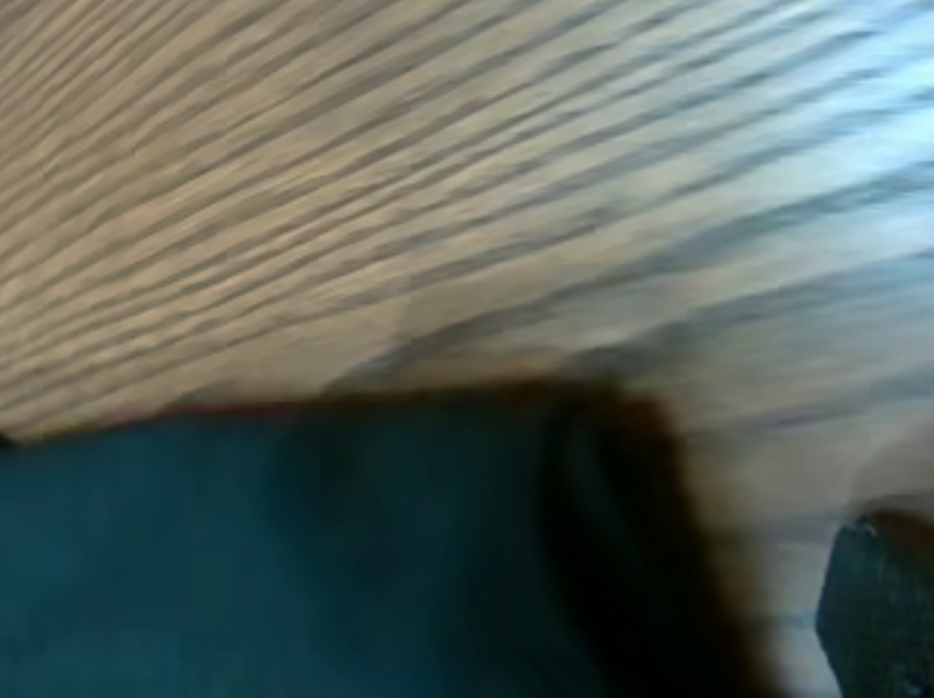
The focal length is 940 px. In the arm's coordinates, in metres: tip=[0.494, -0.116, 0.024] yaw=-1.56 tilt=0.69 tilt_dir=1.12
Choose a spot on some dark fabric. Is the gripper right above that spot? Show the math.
Dark fabric: at (375, 573)
Where the gripper would land: (518, 491)
Error right in the picture ≈ -0.023 m
Error up in the picture ≈ -0.018 m
Picture right, in the arm's axes = (cos(yaw), sin(yaw)) = (cos(-1.56), sin(-1.56)) = (0.011, -1.000)
Picture up, in the arm's axes = (-sin(yaw), cos(yaw)) = (1.000, 0.011)
Move = error right × picture right + error up × picture up = -0.023 × (0.011, -1.000) + (-0.018) × (1.000, 0.011) = (-0.018, 0.023) m
Goal = tip + move = (0.494, -0.116) + (-0.018, 0.023) = (0.476, -0.093) m
Distance to move = √((-0.018)² + 0.023²) = 0.029 m
Lined up (within 0.02 m)? 0.029 ≥ 0.02, so no
